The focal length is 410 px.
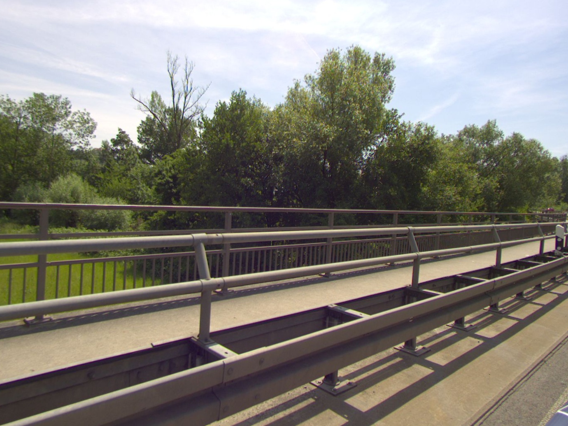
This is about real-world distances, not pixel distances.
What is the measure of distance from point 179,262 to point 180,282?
3.11m

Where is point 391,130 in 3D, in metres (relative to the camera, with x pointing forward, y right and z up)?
(23.37, 5.87, 4.42)

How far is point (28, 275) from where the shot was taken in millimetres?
22988

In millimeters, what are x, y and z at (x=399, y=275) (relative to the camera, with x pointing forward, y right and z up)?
(8195, 2204, -1160)

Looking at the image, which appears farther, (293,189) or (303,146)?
(293,189)

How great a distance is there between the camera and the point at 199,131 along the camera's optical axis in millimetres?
28037

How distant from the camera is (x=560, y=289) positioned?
8.11 metres

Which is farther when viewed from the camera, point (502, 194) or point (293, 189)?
point (502, 194)

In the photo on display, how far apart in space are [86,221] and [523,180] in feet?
187

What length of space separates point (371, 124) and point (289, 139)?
16.7ft

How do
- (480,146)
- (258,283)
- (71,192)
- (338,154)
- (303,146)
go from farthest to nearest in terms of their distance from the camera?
(480,146), (71,192), (338,154), (258,283), (303,146)

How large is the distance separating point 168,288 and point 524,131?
48502 mm

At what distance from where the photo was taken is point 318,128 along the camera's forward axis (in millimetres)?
22378

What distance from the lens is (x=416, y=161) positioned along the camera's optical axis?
24090 millimetres

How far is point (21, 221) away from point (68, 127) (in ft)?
46.7

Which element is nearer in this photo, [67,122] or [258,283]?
[258,283]

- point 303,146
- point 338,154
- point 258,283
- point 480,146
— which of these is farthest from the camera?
point 480,146

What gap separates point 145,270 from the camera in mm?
30099

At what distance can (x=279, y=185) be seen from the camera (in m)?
24.4

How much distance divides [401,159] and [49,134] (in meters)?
52.1

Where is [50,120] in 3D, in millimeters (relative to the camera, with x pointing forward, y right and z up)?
(52649, -31831, 12153)

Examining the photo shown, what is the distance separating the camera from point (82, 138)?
189 feet

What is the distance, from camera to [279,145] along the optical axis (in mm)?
25495
